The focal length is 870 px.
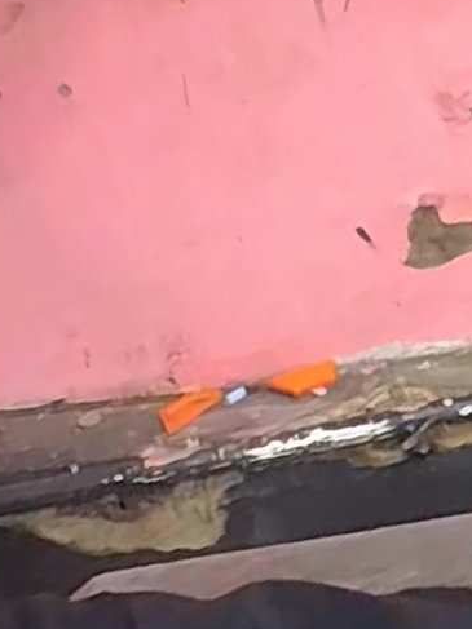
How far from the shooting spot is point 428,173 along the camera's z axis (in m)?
0.853

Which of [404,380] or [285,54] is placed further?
[404,380]

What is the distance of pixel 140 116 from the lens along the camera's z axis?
2.766 ft

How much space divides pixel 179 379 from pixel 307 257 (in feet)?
0.623

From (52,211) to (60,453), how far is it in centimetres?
24.1

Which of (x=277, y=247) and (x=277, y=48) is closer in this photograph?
(x=277, y=48)

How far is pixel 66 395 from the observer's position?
0.956m

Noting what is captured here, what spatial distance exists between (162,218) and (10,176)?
155mm

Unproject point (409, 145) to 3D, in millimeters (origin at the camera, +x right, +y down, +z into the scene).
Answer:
(173, -169, 842)

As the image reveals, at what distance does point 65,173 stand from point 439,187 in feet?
1.232

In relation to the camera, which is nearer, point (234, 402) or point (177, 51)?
point (177, 51)

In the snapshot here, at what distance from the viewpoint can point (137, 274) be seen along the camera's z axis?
90.3cm

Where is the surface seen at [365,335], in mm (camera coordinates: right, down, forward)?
(138, 21, 925)

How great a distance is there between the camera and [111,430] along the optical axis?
0.918m

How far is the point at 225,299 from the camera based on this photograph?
3.000ft

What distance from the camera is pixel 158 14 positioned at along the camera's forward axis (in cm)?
79.8

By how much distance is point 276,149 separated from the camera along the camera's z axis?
2.804 ft

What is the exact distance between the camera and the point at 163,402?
934 mm

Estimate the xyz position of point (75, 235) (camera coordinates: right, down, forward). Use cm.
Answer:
(-16.2, -8.1, 89.0)

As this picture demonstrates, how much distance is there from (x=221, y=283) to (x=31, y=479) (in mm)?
260

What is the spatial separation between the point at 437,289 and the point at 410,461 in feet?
0.591
